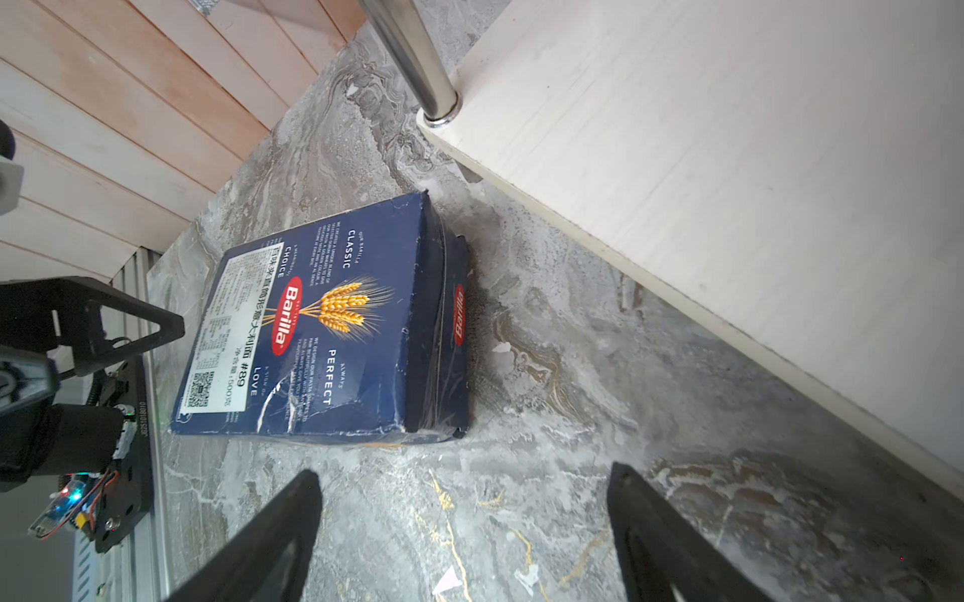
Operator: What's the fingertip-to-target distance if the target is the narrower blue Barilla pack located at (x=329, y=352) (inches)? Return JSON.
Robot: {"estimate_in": 5.3}
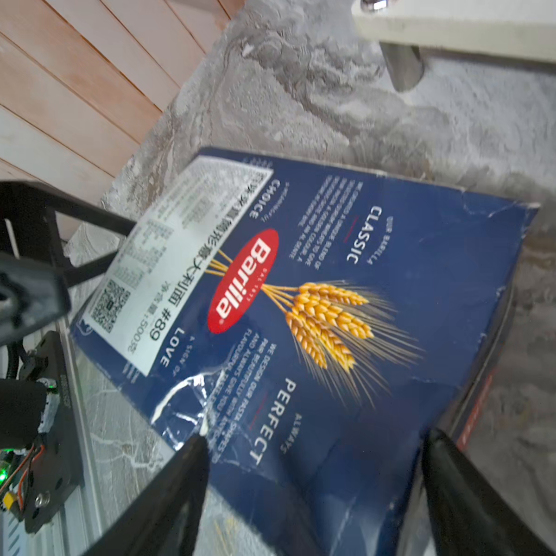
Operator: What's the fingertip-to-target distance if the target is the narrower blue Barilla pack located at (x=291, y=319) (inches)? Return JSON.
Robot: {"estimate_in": 1.9}
